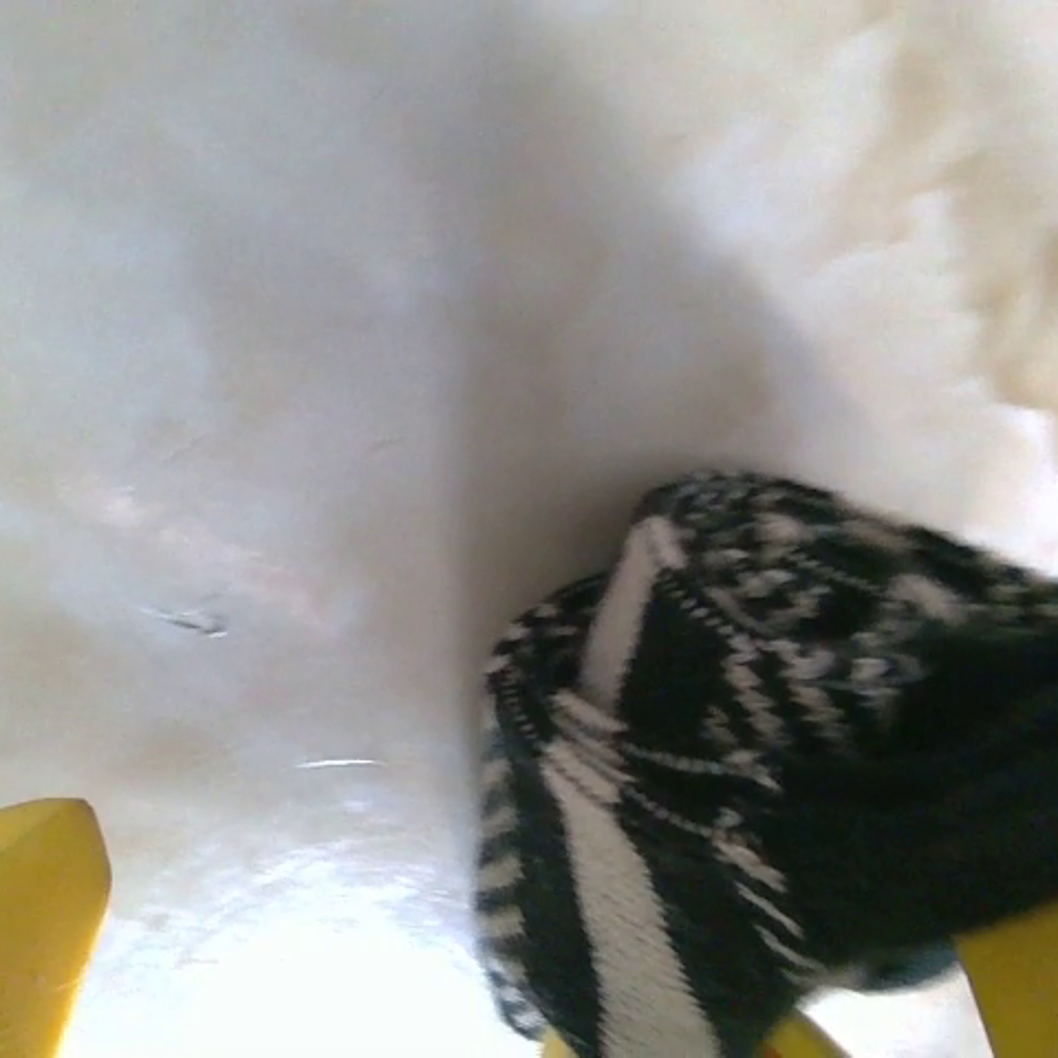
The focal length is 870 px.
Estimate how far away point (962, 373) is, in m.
0.121
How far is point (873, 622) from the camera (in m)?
0.078
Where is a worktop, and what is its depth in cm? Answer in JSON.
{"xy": [164, 331], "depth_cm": 8.5}
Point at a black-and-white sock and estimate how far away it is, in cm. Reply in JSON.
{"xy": [823, 752], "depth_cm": 7.5}
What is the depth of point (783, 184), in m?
0.098
